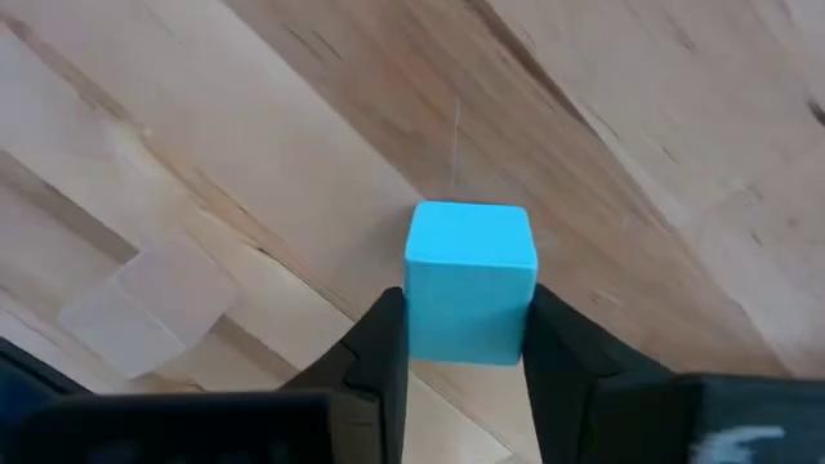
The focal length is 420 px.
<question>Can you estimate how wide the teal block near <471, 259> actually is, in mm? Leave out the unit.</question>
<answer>29</answer>
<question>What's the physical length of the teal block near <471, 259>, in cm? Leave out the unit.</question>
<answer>4.0</answer>
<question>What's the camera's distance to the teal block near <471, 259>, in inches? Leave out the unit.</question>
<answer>3.6</answer>
